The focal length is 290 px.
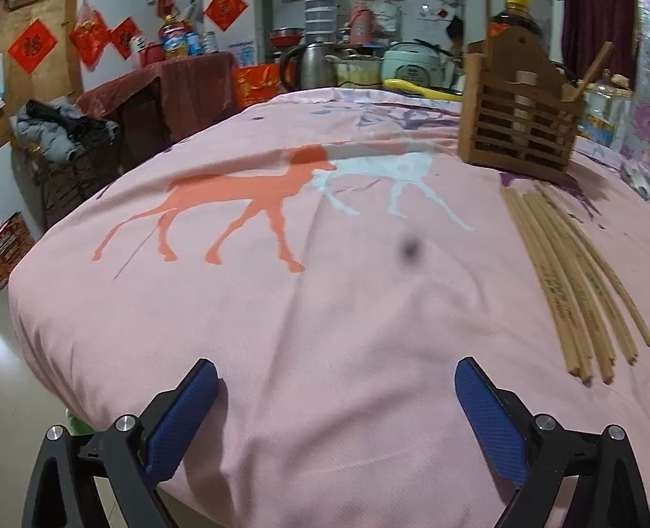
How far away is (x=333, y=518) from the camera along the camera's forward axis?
7.1 centimetres

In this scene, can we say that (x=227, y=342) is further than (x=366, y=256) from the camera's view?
No

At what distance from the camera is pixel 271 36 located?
5.491 feet

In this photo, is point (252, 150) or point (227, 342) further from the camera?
point (252, 150)

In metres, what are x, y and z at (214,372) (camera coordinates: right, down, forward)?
(-0.045, 0.043, 0.106)

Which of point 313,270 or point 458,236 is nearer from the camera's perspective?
point 313,270

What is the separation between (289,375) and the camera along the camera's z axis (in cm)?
11.3

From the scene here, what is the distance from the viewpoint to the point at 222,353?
121mm

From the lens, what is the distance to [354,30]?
162.9 cm

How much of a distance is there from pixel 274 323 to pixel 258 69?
86.39 inches

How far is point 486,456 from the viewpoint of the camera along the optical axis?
7.9 centimetres

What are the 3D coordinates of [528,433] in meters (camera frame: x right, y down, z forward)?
(0.055, 0.046, 0.056)

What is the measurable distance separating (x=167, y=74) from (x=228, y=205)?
1587mm

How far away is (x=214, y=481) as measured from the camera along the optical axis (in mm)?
78

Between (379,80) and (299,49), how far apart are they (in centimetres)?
31.5

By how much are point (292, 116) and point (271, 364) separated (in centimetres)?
47.3

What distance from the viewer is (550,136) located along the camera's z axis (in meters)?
0.246
